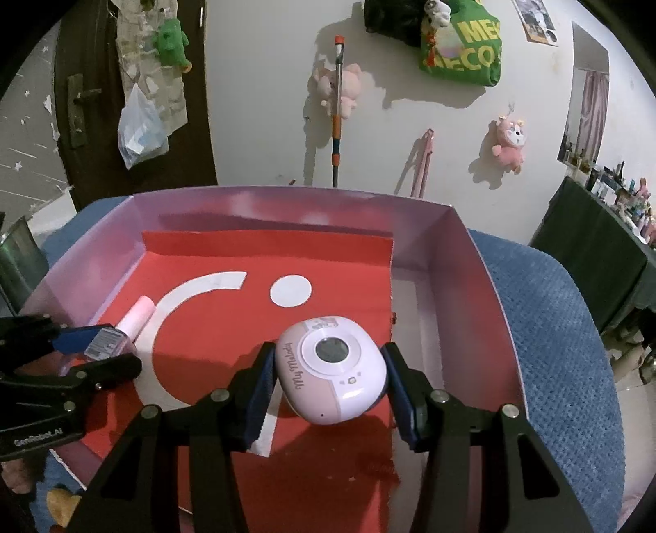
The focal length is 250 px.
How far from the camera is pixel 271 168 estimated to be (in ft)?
3.780

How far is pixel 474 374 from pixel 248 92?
4.246 ft

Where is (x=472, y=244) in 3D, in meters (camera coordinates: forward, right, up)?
(0.136, 0.089, 0.025)

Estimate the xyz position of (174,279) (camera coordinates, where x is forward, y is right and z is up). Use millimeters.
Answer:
(200, -142, 5)

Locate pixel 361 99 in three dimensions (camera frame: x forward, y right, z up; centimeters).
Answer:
(83.1, 13.8, 77.2)

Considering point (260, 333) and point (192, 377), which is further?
point (260, 333)

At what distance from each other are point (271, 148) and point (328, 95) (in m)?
0.413

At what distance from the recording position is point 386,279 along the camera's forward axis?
0.194m

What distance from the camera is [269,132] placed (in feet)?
3.329

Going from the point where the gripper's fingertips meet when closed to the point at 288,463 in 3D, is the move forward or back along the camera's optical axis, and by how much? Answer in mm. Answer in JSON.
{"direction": "back", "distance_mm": 24}

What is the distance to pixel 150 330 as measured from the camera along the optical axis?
161 millimetres

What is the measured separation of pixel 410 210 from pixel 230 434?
0.168 meters

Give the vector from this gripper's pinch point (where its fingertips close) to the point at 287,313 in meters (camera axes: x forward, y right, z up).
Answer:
(0.049, -0.031, 0.016)

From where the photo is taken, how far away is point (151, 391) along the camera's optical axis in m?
0.126

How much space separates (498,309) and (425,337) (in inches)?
2.87

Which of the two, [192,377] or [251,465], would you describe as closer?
[251,465]

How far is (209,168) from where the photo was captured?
1135 millimetres

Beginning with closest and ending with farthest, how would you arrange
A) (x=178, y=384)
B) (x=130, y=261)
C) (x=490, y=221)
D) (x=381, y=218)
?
(x=178, y=384) < (x=381, y=218) < (x=130, y=261) < (x=490, y=221)

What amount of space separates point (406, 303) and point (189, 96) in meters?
1.267

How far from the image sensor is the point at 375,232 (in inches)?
7.27

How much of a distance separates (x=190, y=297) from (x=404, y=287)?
0.177m

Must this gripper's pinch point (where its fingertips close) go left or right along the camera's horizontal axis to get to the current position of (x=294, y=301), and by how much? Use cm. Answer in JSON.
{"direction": "left", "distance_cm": 2.6}

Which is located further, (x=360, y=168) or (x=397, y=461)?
(x=360, y=168)

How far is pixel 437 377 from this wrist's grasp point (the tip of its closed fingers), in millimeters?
73

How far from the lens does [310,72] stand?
0.780 metres

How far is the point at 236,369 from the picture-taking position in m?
0.146

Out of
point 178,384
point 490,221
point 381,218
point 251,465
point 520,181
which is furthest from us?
point 490,221
